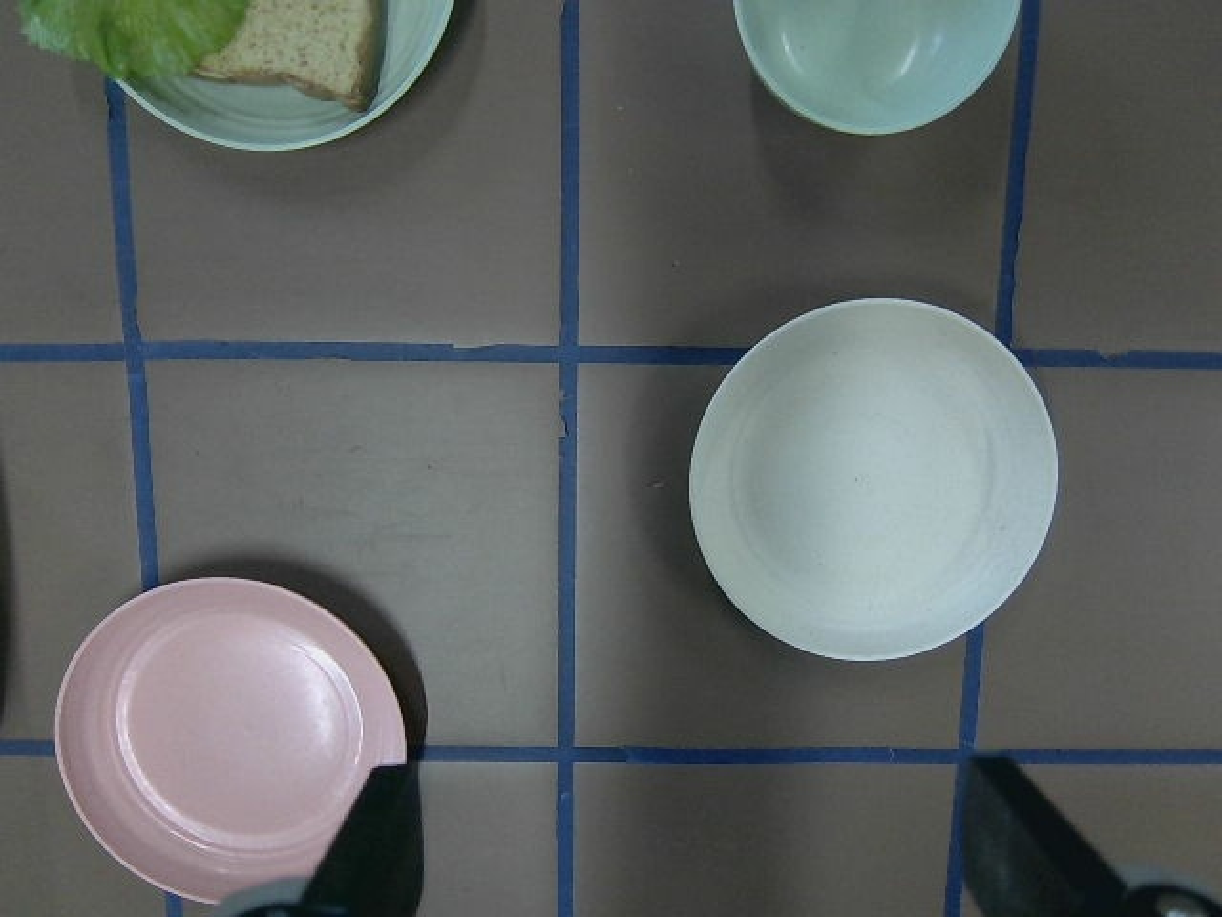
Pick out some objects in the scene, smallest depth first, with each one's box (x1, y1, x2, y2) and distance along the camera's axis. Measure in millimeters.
1. bread slice: [195, 0, 384, 111]; 442 mm
2. white plate: [122, 0, 453, 151]; 461 mm
3. light green bowl: [735, 0, 1020, 134]; 465 mm
4. white plate: [689, 298, 1058, 659]; 503 mm
5. pink plate: [55, 579, 407, 902]; 531 mm

